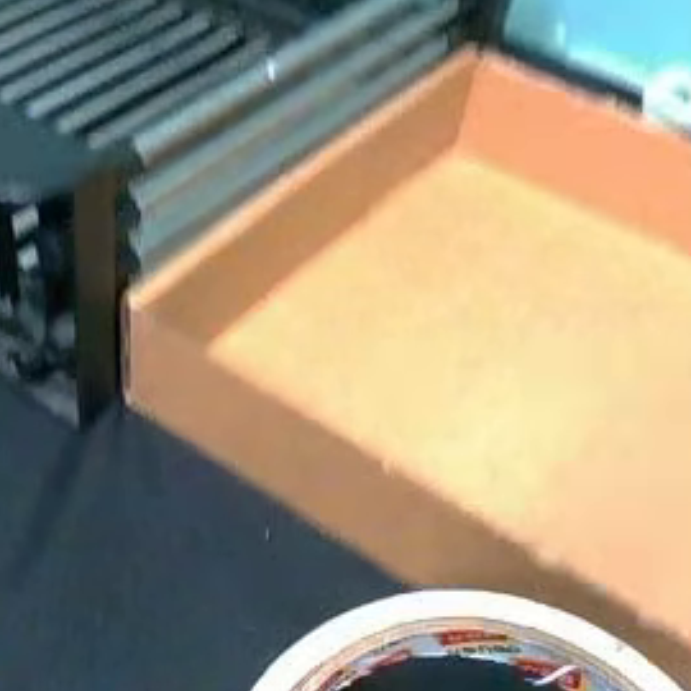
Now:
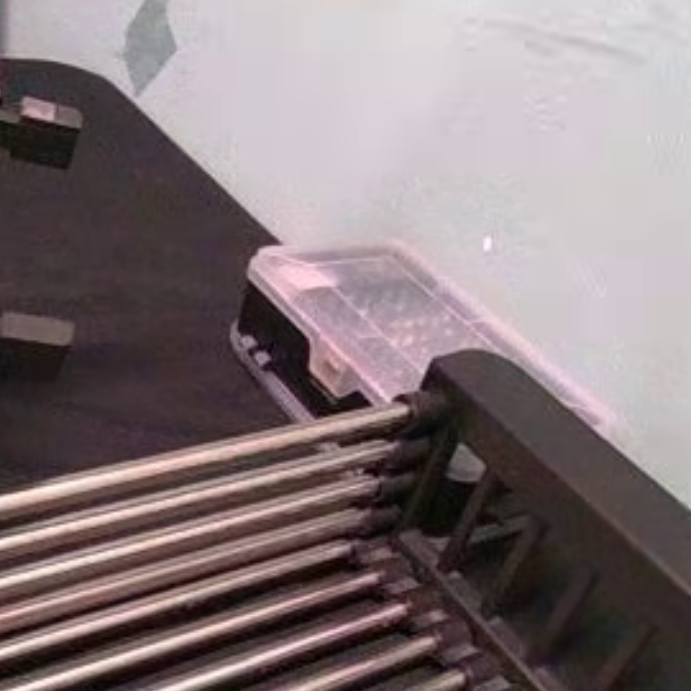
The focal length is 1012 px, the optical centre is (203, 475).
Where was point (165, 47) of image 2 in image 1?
out of view
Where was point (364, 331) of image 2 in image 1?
out of view
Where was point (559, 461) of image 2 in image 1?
out of view
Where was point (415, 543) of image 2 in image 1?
out of view
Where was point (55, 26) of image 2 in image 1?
out of view
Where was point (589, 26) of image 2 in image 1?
out of view
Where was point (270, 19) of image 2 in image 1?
out of view
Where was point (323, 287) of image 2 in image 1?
out of view
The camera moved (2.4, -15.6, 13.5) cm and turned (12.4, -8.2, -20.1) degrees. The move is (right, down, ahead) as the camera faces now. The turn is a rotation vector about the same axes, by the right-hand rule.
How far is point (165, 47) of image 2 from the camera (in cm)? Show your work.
Match in image 1: out of view, so can't triangulate
Estimated depth ≈ 63.7 cm
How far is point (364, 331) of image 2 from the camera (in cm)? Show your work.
Match in image 1: out of view, so can't triangulate
Estimated depth ≈ 41.4 cm
